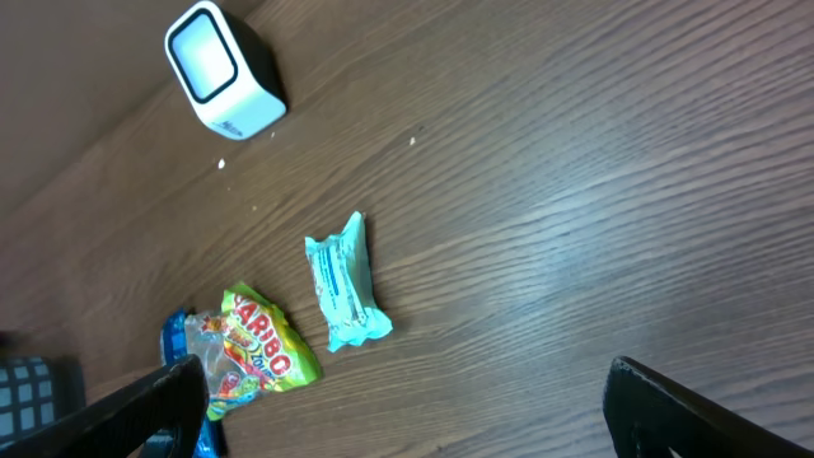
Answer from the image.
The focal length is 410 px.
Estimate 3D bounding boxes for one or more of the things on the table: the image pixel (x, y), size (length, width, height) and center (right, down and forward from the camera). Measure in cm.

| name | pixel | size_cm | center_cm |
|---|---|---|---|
| light blue candy wrapper | [340, 265] | [11.4, 6.5, 4.7] | [-5.3, 5.1, 39.8] |

